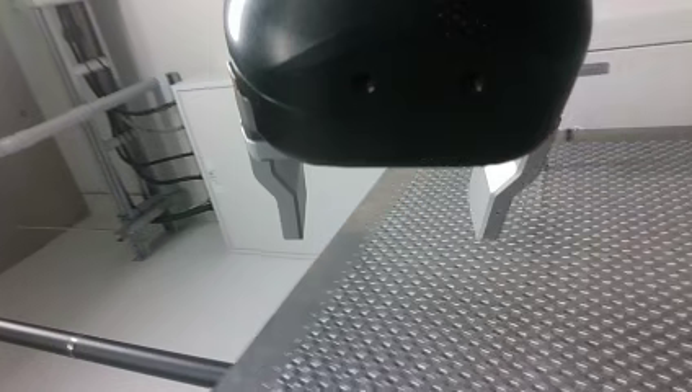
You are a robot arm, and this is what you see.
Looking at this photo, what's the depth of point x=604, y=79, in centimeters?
It's 119.6 cm away.

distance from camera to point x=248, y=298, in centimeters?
Maybe 179.8 cm.

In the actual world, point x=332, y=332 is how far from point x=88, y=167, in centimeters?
That's roughly 250.4 cm.

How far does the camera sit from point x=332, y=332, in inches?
Its depth is about 20.1 in.

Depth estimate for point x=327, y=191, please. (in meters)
Depth: 1.712 m.

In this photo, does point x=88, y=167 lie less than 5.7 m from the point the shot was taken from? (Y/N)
Y

